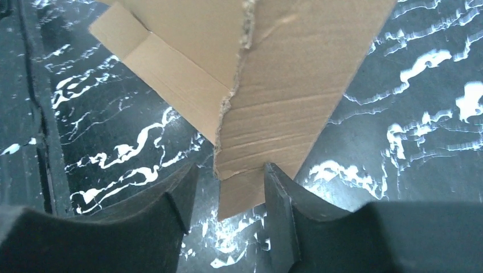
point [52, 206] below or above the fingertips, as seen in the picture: below
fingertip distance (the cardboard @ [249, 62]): 0.071 meters
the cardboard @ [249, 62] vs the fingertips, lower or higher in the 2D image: higher
